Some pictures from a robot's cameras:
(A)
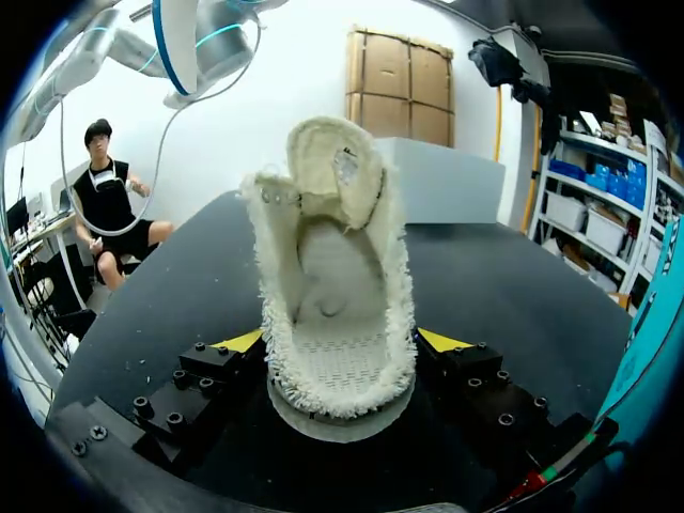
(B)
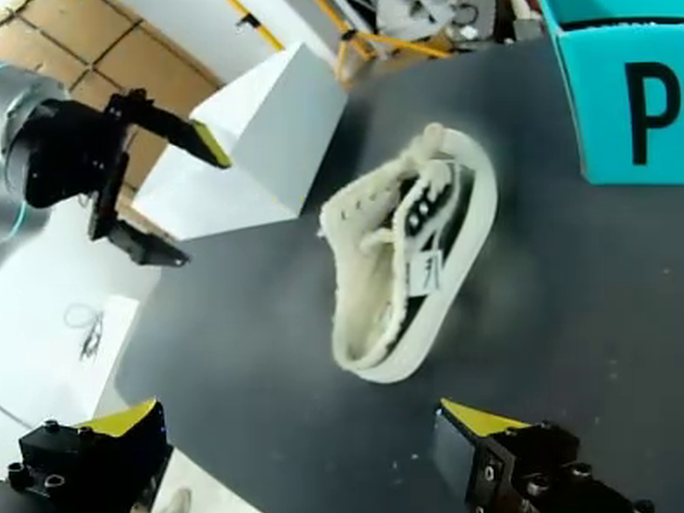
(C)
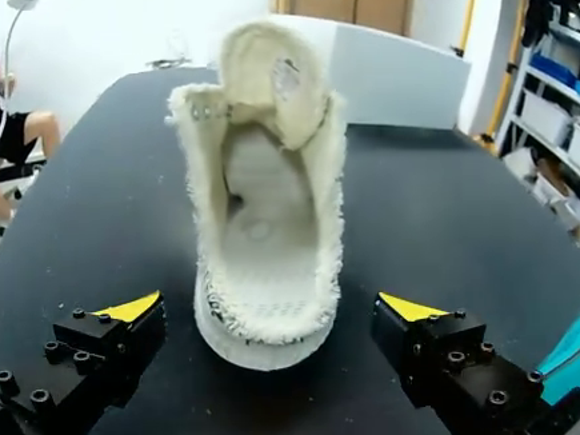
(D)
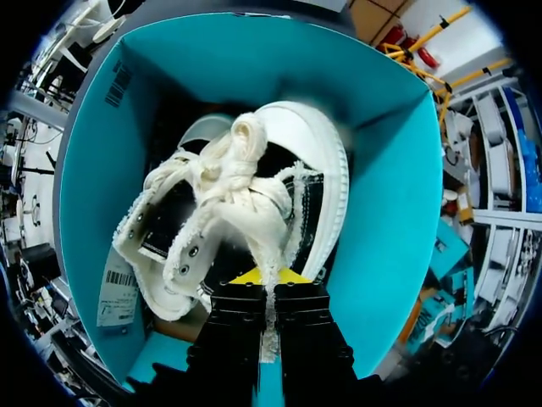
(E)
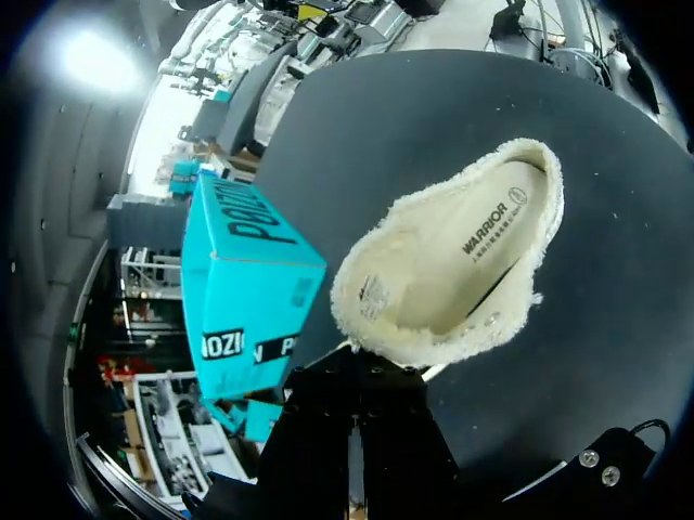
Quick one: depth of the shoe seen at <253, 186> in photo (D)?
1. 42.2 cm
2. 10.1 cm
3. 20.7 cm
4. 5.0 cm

2

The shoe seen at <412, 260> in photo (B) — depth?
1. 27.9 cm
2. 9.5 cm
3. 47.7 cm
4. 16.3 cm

1

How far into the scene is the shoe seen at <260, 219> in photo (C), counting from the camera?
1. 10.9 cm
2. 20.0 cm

2

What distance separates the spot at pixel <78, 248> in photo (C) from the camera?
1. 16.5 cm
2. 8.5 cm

1

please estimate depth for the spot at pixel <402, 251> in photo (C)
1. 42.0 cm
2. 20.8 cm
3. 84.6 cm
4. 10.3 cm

2

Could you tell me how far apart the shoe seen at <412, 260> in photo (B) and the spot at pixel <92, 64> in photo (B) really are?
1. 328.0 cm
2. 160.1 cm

2

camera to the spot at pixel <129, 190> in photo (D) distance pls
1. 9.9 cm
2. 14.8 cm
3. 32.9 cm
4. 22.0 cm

2

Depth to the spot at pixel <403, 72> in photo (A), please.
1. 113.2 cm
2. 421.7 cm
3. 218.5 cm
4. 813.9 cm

1

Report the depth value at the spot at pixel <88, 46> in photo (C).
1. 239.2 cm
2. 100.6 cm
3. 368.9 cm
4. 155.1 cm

2

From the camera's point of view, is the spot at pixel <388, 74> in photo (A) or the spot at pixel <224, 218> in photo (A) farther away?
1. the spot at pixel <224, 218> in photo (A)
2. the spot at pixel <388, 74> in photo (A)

2

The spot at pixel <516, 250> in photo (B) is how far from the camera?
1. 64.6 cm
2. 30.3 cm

2

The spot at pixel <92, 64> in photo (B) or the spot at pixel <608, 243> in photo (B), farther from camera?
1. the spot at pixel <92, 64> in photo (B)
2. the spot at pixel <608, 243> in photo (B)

1

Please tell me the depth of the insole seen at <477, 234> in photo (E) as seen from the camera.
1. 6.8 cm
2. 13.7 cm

2

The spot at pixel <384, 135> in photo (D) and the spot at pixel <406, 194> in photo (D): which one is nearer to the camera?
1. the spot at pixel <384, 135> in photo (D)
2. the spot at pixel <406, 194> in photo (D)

2

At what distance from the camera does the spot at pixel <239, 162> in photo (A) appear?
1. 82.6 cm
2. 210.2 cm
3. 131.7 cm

3

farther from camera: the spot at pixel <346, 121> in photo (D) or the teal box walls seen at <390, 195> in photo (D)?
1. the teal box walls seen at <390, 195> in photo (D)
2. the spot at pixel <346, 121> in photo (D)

2

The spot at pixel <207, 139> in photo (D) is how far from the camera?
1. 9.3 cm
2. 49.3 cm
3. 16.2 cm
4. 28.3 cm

3

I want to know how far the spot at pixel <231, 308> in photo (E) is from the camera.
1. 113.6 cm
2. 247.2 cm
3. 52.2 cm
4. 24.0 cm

4

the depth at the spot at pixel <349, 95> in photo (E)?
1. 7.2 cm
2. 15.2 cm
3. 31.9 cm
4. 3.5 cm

3

